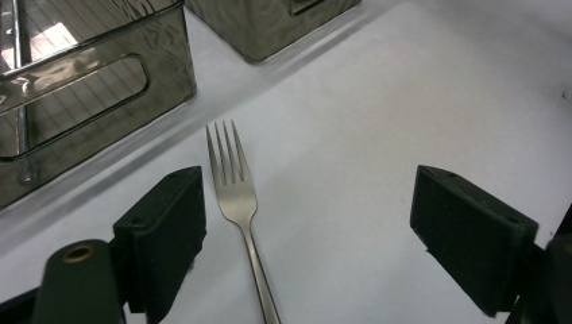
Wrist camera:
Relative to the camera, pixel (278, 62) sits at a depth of 24.4 centimetres.
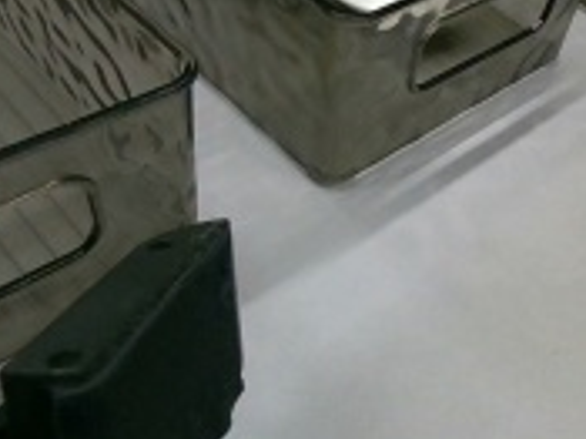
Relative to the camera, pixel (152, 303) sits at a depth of 8.0 centimetres.
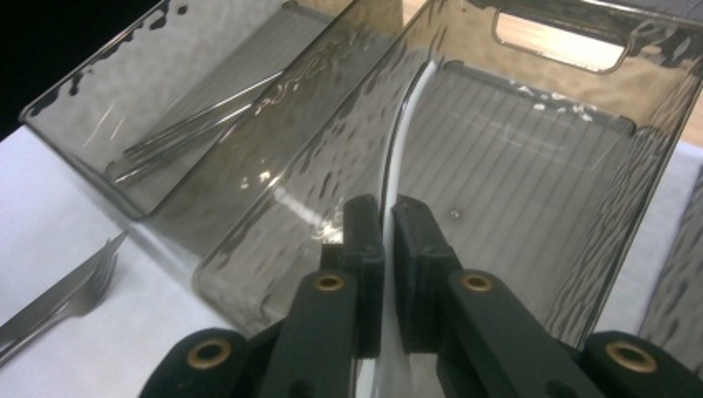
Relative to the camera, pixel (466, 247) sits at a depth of 23.2 centimetres.
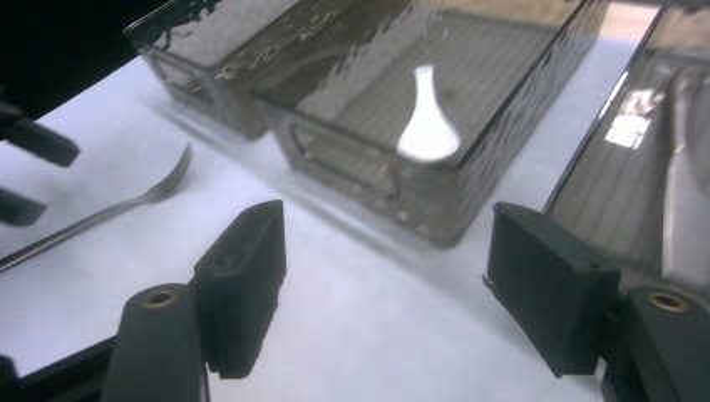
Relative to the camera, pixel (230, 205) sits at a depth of 28.6 centimetres.
